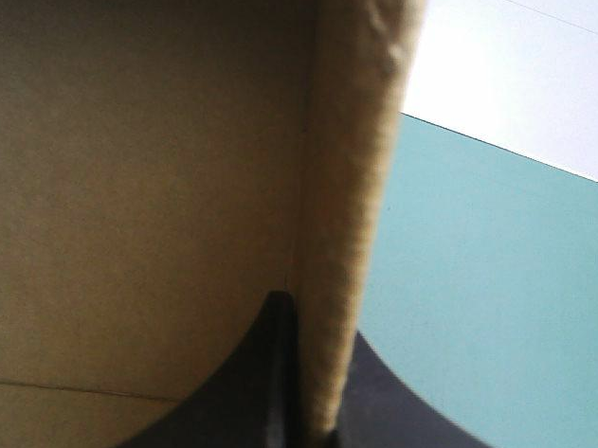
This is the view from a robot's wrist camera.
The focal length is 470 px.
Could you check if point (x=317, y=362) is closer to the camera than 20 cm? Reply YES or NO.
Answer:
YES
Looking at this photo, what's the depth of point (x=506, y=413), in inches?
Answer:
17.7 in
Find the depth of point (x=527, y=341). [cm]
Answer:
48.5 cm
